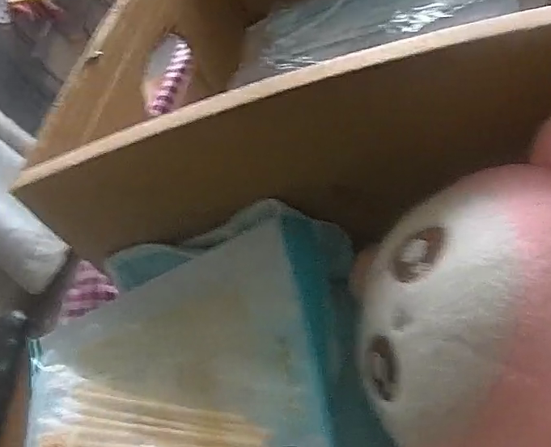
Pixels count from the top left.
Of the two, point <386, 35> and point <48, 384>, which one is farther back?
It would be point <386, 35>.
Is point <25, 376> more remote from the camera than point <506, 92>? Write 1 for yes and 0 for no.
1
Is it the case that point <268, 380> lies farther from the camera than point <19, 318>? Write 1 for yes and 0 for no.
0
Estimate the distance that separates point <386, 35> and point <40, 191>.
roughly 8.5 in
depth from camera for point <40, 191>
Looks like 8.9 in.
